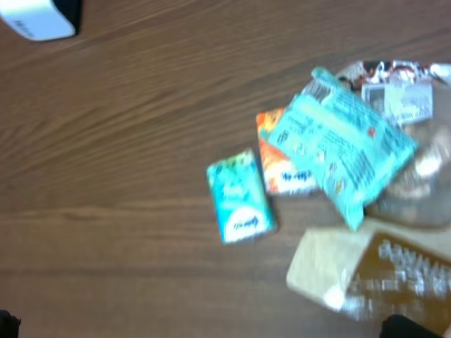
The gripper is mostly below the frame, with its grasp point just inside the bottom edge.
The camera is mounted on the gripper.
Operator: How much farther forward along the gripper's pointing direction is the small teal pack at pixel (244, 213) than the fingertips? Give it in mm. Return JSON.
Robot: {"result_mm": 220}
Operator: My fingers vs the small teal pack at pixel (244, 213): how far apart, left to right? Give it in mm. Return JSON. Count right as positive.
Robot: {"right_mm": 32}
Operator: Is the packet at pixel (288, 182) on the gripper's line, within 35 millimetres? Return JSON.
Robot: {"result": false}
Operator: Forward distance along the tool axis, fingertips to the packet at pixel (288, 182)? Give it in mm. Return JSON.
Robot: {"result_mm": 224}
